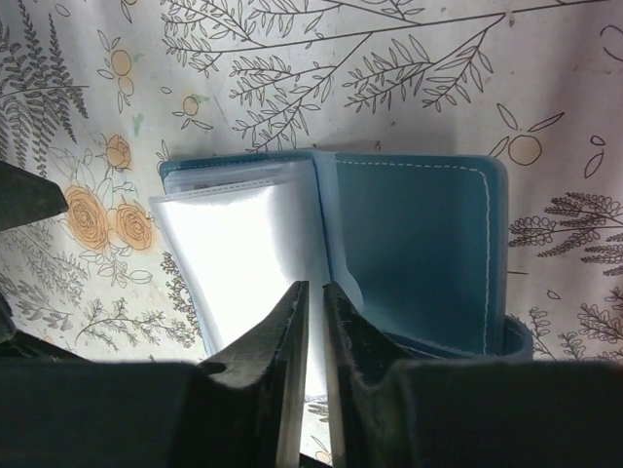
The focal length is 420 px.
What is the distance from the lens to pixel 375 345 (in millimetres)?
88

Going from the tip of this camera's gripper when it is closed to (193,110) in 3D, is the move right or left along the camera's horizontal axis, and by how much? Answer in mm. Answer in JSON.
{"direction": "left", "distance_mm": 52}

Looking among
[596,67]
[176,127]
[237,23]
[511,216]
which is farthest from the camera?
[176,127]

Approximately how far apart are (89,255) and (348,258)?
0.183 m

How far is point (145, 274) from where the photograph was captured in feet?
0.776

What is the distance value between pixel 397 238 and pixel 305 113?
0.060 meters

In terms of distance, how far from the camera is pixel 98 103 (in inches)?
8.19

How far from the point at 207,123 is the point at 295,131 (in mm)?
43

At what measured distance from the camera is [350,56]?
0.465ft

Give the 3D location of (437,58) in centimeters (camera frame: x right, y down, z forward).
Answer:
(3.9, -5.4, 12.9)

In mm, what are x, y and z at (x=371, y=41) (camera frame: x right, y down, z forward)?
(20, -63, 137)

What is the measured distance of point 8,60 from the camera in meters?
0.231

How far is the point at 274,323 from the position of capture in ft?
0.339

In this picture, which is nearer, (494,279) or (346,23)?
(494,279)

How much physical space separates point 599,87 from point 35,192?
201 mm

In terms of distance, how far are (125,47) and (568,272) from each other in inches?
7.80

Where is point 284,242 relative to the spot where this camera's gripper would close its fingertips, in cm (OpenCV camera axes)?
(-1.1, -1.7, 0.5)

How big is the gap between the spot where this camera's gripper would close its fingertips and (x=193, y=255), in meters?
0.056

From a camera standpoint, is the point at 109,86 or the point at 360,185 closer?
the point at 360,185

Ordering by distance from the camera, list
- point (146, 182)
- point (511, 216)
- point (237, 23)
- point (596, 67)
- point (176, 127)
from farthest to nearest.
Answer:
1. point (146, 182)
2. point (176, 127)
3. point (237, 23)
4. point (511, 216)
5. point (596, 67)

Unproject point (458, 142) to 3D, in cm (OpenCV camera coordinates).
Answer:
(4.7, -2.9, 13.4)

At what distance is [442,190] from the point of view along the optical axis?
0.118 m

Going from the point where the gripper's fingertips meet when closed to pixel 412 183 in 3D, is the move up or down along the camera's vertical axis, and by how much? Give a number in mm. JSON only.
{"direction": "up", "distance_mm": 35}

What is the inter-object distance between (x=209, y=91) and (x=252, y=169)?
0.136ft

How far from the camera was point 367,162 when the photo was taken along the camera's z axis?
13.5 cm

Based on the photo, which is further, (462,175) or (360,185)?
(360,185)

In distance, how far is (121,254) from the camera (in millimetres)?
242
